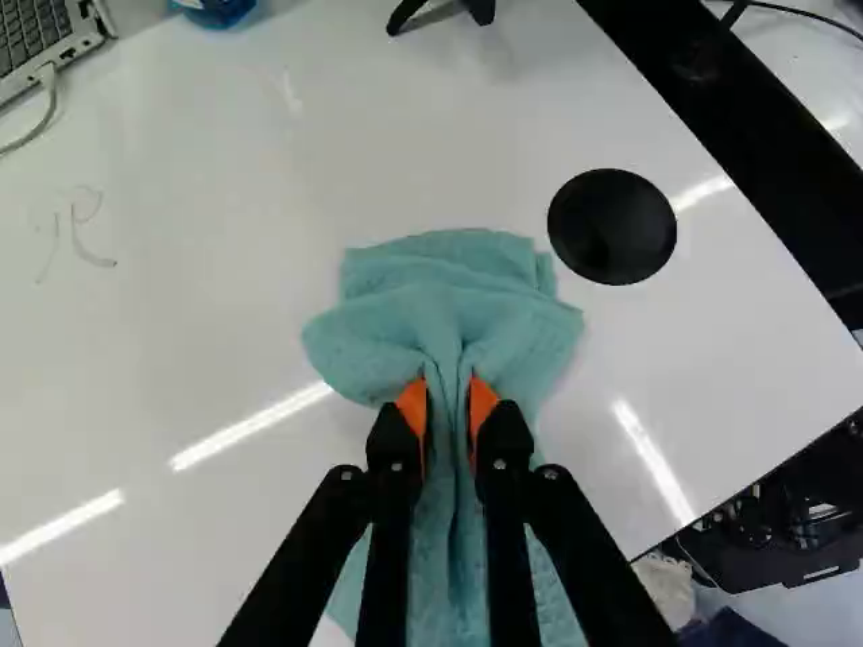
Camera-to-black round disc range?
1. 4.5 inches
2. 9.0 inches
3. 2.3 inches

2

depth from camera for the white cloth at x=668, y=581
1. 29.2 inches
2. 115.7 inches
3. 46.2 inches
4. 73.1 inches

1

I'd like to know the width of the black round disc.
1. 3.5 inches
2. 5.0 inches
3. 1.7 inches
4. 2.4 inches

1

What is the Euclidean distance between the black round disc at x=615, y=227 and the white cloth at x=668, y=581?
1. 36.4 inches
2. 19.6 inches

1

